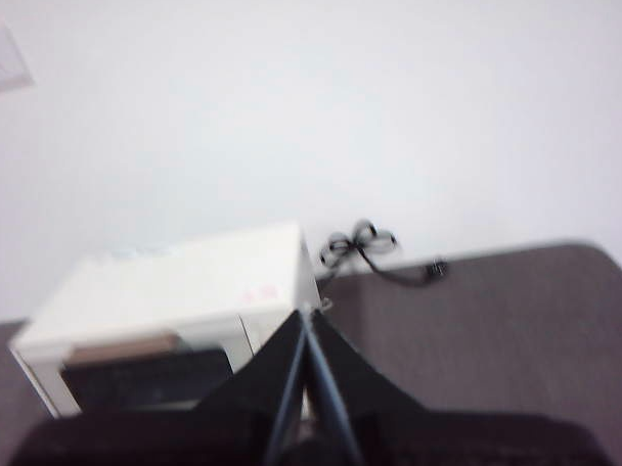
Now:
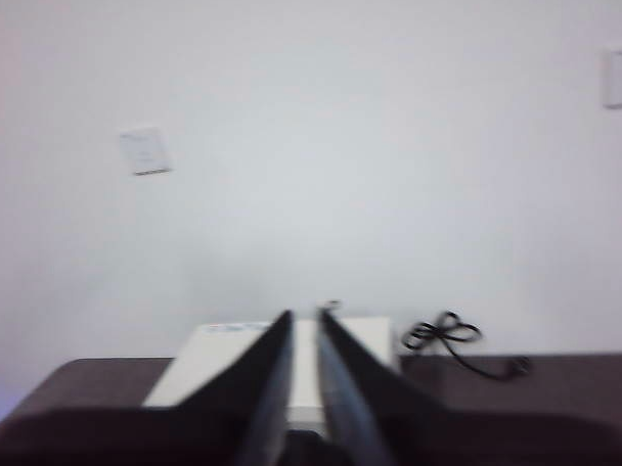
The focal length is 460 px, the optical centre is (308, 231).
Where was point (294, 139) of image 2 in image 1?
[175, 34]
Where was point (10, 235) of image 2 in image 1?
out of view
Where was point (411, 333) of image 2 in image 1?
[327, 248]
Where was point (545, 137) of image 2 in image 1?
[449, 18]
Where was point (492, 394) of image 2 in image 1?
[411, 301]
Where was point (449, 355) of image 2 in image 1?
[368, 270]
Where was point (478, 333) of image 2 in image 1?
[394, 243]
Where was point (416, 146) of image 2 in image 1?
[316, 36]
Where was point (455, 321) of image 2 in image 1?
[373, 234]
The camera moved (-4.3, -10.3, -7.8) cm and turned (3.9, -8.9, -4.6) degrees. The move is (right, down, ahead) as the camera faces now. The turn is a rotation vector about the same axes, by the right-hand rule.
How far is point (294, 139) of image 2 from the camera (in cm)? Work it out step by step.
Same point in image 1: (175, 34)
Lens distortion: small
Without the rotation = (175, 34) rotated by (-3.9, 8.9, 4.6) degrees = (266, 68)
Disparity in y = 68 - 139 = -71 px
Pixels from centre = 68 - 231 = -163 px
Depth = (focal length * move down - pixels from centre * move ahead) / disparity = (460 * (-10.3) - (-163) * (-7.8)) / (-71) = (-4738 - 1271.4) / (-71) = -6009.4 / (-71) = 84.6 cm
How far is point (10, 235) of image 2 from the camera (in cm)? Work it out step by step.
Same point in image 1: out of view, so can't triangulate
Depth by eye ≈ 108.5 cm
